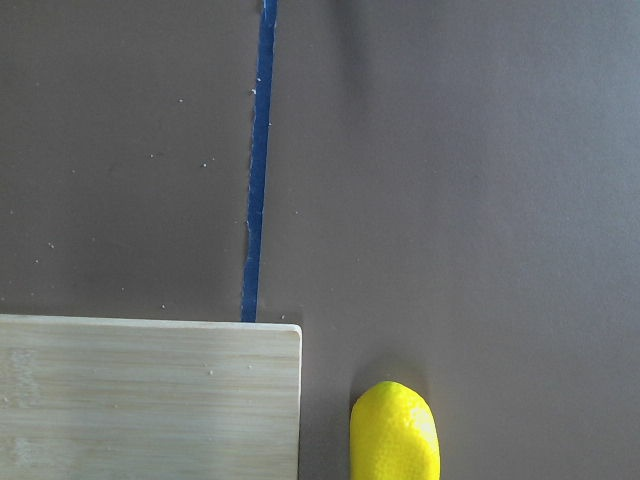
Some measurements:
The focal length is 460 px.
What's the range from the camera to the spot at 616,173? [m] A rough figure will do.
=> 0.30 meters
Camera-to-spot at 219,304 range? [m] A rough figure will do.
=> 0.30 meters
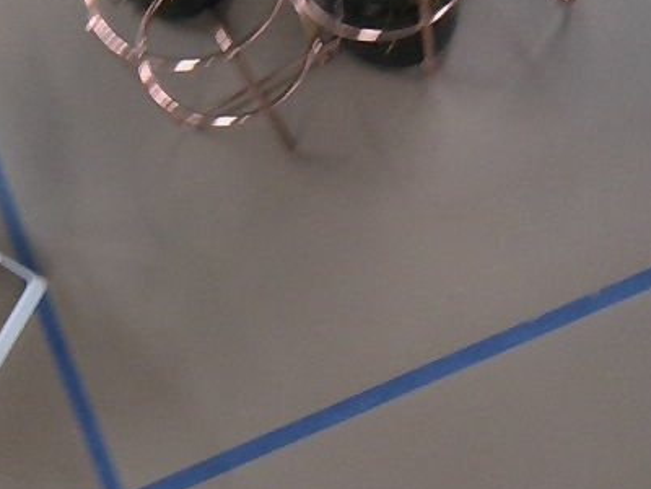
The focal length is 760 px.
What's the range from the camera to the spot at 12,264? [m] A rough figure will do.
=> 0.42 meters
Camera-to-spot at 218,450 range? [m] A rough figure will do.
=> 0.39 meters
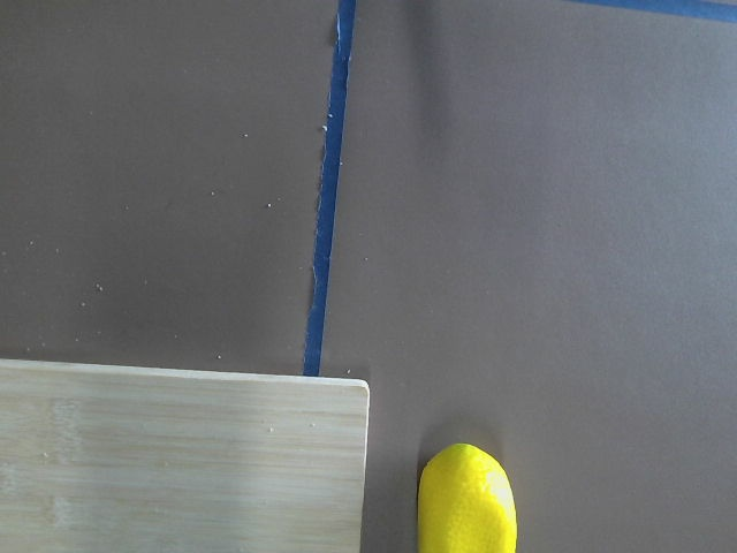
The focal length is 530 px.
What's the range from the camera to the spot at 225,135? [m] A rough figure will do.
=> 0.32 meters
Camera-to-spot at 676,258 range? [m] A rough figure will do.
=> 0.33 meters
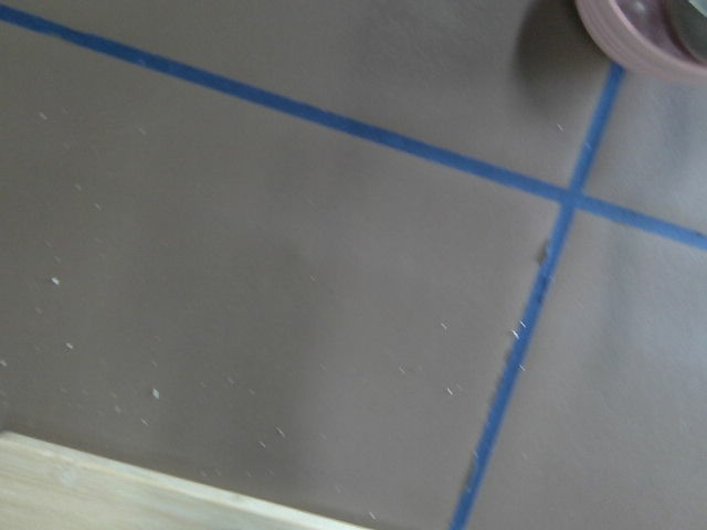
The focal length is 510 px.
What's the range from the camera to the spot at 380,394? [m] A rough figure will do.
=> 0.33 meters
Camera-to-spot at 545,467 range? [m] A rough figure will do.
=> 0.33 meters
